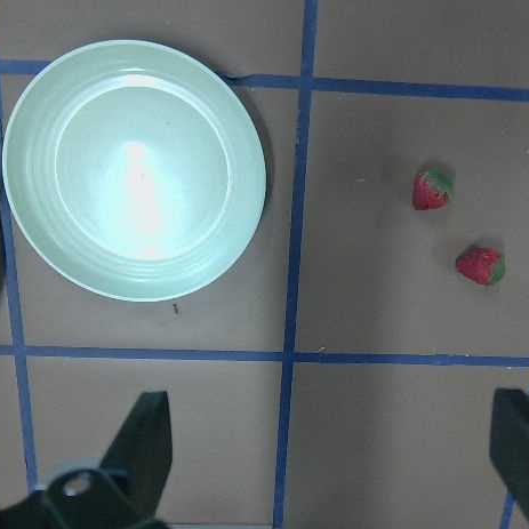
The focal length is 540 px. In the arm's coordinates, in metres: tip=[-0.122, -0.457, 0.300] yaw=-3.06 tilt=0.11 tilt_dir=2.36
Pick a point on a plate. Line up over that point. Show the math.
Plate: pixel (134, 159)
Spot straight below the gripper: (287, 217)
Error right in the image ≈ -0.119 m
Error up in the image ≈ 0.051 m
Image right, in the arm's axes = (cos(yaw), sin(yaw)) = (cos(-3.06), sin(-3.06)) = (-0.997, -0.082)
Image up, in the arm's axes = (-sin(yaw), cos(yaw)) = (0.082, -0.997)
Move = error right × image right + error up × image up = -0.119 × (-0.997, -0.082) + 0.051 × (0.082, -0.997) = (0.123, -0.041) m
Target = tip + move = (-0.122, -0.457) + (0.123, -0.041) = (0.001, -0.498) m
Length of the move = √(0.123² + (-0.041)²) = 0.130 m
Lined up before the move (within 0.02 m)? 0.130 ≥ 0.02, so no
